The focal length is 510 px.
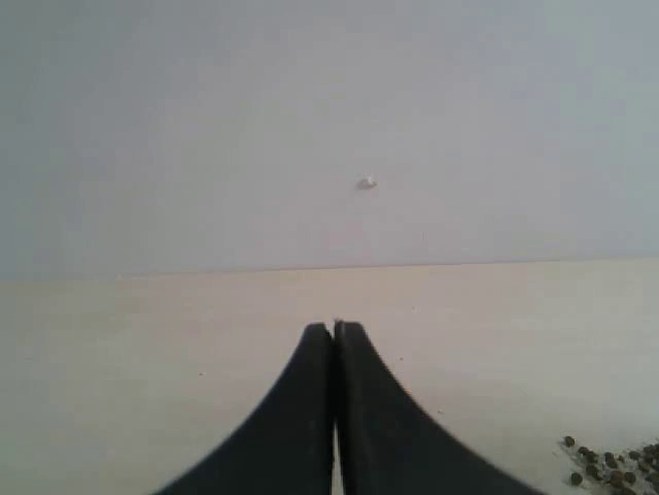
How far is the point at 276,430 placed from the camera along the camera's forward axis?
0.074 meters

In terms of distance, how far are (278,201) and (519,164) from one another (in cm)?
32.9

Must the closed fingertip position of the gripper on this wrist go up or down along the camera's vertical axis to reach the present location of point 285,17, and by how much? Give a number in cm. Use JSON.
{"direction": "up", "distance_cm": 26.5}

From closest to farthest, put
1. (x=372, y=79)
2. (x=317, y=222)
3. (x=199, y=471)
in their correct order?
(x=199, y=471), (x=372, y=79), (x=317, y=222)

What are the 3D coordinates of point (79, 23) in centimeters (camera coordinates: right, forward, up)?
(-26.5, 54.9, 21.5)

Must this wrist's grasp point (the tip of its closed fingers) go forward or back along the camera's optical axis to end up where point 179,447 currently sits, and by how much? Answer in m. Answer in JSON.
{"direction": "forward", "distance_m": 0.279}

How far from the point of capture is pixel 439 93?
2.083 feet

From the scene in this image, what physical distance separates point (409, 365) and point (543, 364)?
0.445 ft

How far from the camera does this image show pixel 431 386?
475mm

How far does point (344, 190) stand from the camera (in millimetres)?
668

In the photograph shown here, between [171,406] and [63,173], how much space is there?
1.079 ft

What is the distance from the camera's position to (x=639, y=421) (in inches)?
17.29

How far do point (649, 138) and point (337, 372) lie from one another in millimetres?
761

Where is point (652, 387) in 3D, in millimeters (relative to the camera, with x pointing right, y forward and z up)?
(307, 484, -154)

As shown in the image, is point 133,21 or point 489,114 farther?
point 489,114

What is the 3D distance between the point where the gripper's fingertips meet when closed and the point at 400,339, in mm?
444

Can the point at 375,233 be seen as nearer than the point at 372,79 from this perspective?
No

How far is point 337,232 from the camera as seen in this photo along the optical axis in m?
0.691

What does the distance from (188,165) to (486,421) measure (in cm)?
43.3

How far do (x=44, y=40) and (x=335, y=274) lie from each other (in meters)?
0.436

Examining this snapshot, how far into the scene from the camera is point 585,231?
745 mm

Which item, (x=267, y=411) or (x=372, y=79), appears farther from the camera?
(x=372, y=79)

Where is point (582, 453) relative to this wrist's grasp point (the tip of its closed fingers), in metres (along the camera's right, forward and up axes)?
(0.199, 0.283, -0.148)

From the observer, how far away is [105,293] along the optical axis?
63.3 cm

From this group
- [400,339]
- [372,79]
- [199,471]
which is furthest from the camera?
[372,79]

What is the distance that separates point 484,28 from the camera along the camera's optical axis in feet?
2.004

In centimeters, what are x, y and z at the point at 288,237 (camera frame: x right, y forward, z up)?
(-5.2, 68.4, -1.8)
